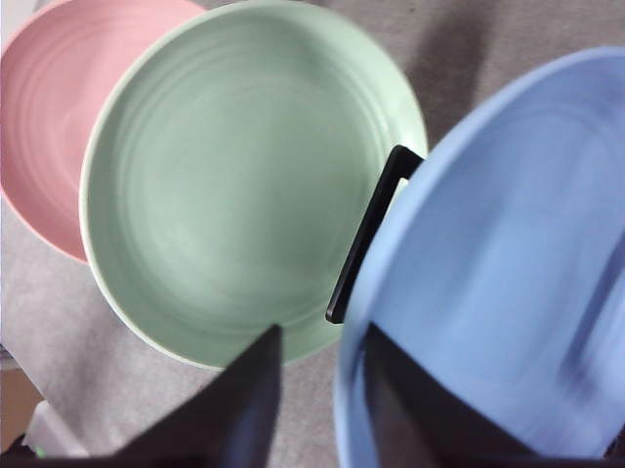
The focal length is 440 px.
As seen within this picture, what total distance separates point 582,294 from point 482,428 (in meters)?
0.151

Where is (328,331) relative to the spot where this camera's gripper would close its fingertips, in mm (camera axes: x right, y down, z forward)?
(4, 34, 157)

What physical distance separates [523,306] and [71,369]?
0.484 m

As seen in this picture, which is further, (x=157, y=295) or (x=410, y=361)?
(x=157, y=295)

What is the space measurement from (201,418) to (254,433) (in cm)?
1.9

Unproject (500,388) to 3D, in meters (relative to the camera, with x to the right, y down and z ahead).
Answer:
(0.076, 0.066, 0.188)

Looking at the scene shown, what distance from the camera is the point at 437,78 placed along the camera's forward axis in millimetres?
307

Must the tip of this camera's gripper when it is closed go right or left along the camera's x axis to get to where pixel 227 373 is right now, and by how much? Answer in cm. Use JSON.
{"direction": "left", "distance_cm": 2.0}

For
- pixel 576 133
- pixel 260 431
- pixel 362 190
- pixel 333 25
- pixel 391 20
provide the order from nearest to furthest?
pixel 260 431, pixel 576 133, pixel 333 25, pixel 362 190, pixel 391 20

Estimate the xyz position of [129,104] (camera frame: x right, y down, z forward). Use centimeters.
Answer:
(-8.4, -5.7, 19.6)

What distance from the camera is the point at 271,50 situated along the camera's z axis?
226 mm

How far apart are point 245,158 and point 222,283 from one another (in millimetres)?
75

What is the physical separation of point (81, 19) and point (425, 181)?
0.956 feet

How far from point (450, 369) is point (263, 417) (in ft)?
0.321

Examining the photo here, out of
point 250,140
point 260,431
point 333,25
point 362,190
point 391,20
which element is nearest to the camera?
point 260,431

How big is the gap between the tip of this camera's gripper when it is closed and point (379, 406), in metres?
0.029

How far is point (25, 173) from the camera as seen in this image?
306 mm

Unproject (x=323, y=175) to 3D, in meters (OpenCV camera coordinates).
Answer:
(0.002, -0.038, 0.286)

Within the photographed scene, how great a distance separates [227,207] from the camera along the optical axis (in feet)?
0.840

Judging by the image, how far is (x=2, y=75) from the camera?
11.17 inches

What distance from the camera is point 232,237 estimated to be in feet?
0.859

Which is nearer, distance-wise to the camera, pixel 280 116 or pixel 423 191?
pixel 423 191

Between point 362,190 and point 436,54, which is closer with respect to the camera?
point 362,190

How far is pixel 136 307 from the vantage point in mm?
221

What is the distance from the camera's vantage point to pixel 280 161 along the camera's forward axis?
26.9cm

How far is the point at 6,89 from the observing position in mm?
289

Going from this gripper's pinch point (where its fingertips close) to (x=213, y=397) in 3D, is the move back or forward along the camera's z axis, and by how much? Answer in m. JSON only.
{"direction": "back", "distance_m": 0.040}
